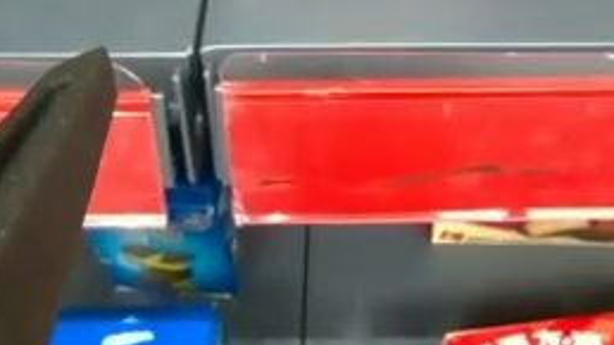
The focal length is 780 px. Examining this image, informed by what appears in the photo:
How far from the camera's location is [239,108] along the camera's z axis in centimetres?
20.5

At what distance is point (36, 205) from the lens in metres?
0.096

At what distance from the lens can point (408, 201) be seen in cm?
21.9

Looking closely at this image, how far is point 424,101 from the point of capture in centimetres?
20.0

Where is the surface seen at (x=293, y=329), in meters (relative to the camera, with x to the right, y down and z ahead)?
(-0.008, 0.115, 0.591)

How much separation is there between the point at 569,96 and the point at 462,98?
0.028 m

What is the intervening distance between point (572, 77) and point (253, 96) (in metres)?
0.084

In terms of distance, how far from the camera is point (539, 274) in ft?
1.946

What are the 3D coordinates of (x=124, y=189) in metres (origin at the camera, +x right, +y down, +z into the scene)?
(-0.050, 0.004, 0.221)

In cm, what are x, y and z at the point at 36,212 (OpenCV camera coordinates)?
(-3.2, 0.5, 9.6)

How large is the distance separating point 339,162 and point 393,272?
0.405 meters

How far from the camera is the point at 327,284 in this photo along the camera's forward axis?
0.606 meters

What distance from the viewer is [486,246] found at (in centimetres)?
61.0

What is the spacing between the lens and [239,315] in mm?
601

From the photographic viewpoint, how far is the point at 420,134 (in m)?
0.206
